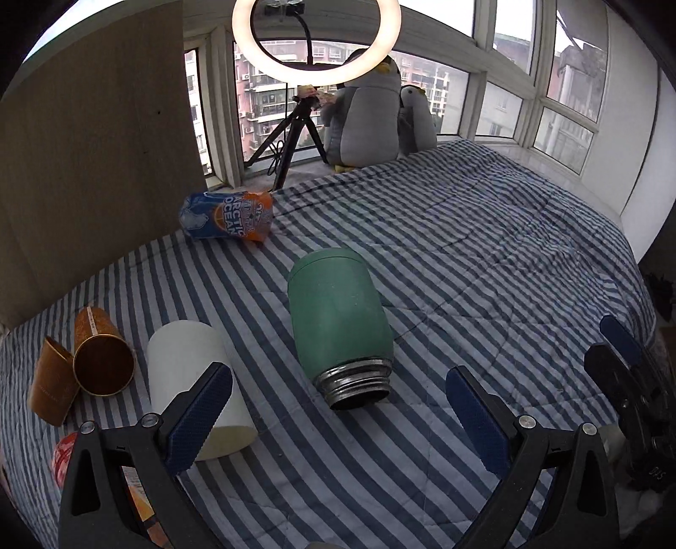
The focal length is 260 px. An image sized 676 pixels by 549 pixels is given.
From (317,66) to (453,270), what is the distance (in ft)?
1.25

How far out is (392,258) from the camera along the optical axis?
323mm

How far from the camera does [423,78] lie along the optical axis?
1.934ft

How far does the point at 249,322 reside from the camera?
25.2cm

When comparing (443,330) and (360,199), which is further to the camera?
(360,199)

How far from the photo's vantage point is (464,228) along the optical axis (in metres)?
0.38

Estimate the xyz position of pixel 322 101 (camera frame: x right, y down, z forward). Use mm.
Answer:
(-31, -343, 391)

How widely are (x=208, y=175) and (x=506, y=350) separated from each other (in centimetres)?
60.0

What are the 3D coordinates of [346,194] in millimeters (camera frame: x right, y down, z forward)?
(13, -160, 428)

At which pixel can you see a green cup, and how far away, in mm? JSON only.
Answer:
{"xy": [338, 313], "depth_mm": 186}

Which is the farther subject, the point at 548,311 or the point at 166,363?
the point at 548,311

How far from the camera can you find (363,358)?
0.554 ft

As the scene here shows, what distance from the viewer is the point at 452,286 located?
0.966 feet

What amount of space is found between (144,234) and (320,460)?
417mm

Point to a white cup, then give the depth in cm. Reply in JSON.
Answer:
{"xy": [190, 372], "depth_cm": 14.7}

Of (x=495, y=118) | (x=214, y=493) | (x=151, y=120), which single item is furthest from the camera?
(x=495, y=118)

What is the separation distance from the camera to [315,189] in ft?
1.41

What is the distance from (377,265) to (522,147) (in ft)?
5.20

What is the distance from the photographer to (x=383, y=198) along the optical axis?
42.6 centimetres
